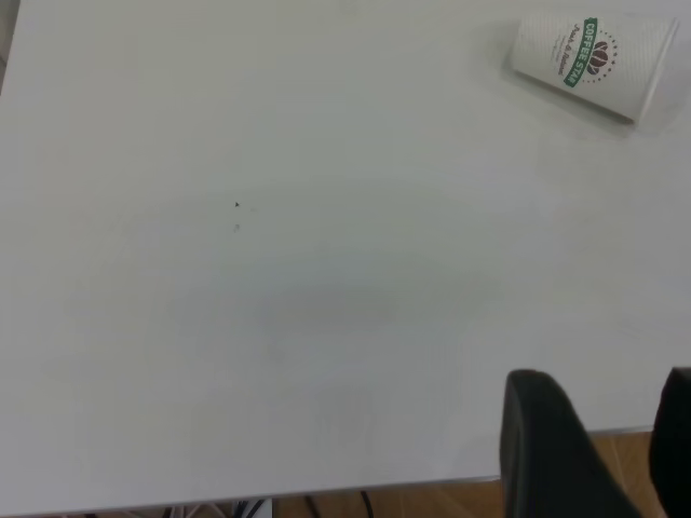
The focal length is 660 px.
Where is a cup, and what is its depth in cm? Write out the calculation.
Pixel: (603, 58)
Edge pixels: (520, 23), (661, 72)
Size in the image = √((661 − 520)² + (72 − 23)²) = 149 px
Physical size ≈ 12.7 cm
Distance = focal length × physical size ÷ size in the image = 660 × 12.7 ÷ 149 = 56.3 cm
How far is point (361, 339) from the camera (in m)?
0.506
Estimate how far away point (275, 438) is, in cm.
47.6
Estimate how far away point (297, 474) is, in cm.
46.5
